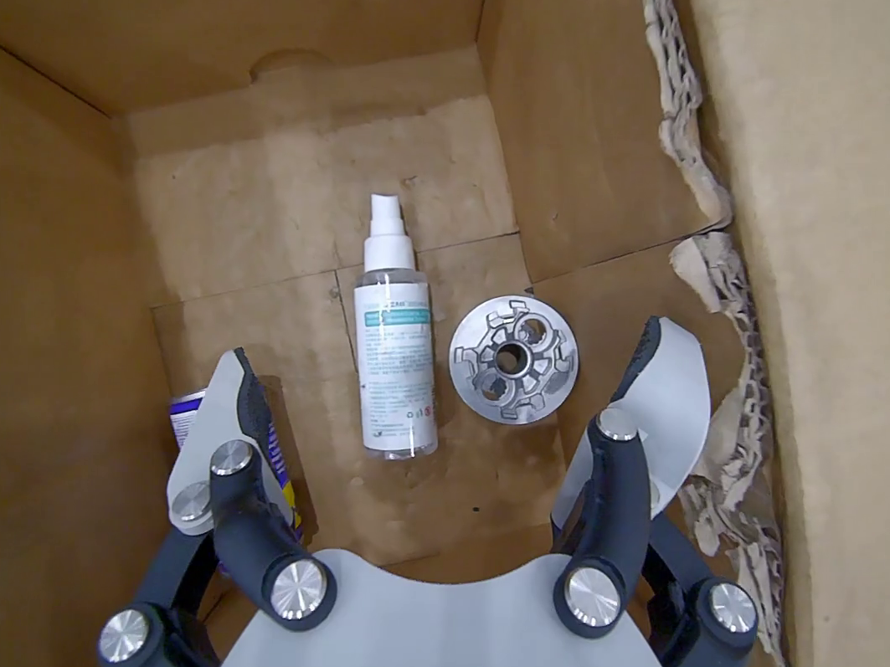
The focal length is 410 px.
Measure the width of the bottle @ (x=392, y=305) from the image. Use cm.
Something like 3.7cm.
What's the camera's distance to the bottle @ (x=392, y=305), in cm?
Depth: 19.8cm.
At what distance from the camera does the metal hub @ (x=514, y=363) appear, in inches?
About 7.3in from the camera.
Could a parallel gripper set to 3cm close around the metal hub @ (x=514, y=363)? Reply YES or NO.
NO
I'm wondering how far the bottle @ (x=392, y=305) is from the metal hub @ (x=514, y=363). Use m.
I'd say 0.065m.
